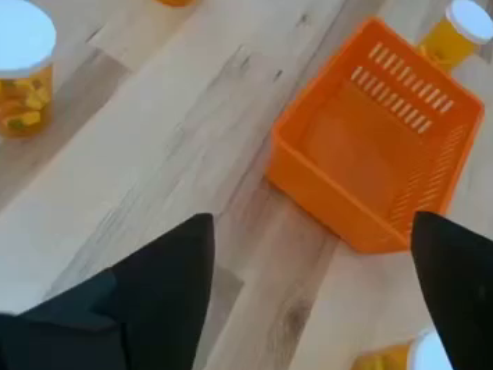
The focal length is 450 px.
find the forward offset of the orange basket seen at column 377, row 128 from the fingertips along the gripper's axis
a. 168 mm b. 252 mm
b. 252 mm
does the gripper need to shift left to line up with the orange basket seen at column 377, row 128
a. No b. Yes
a. No
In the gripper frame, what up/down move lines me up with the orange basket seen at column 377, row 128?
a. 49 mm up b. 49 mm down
b. 49 mm down
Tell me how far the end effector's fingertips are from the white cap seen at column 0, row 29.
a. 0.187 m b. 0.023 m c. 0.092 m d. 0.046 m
a. 0.187 m
